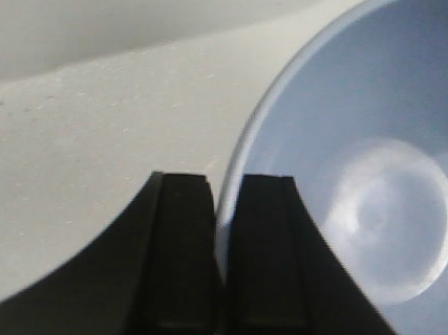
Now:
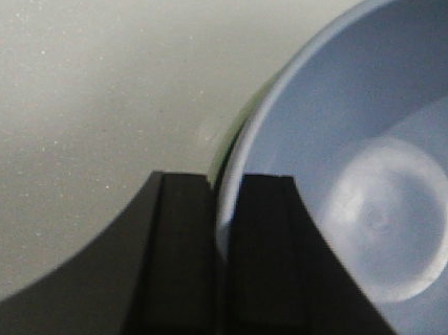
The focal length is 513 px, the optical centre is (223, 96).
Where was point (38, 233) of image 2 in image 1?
hidden
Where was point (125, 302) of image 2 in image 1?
on the gripper
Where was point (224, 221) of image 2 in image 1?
moved
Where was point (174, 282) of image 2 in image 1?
on the gripper
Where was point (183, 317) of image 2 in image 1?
on the gripper
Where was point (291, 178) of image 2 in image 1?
on the gripper
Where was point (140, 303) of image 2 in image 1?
on the gripper
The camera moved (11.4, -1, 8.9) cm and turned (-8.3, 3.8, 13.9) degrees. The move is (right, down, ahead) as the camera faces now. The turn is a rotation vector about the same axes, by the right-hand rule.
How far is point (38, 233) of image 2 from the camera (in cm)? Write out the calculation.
Same point in image 1: hidden, so can't triangulate
Estimated depth: about 18.9 cm
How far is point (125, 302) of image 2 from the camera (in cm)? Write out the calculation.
Same point in image 1: it moves with the camera, so can't triangulate
Estimated depth: about 7.0 cm
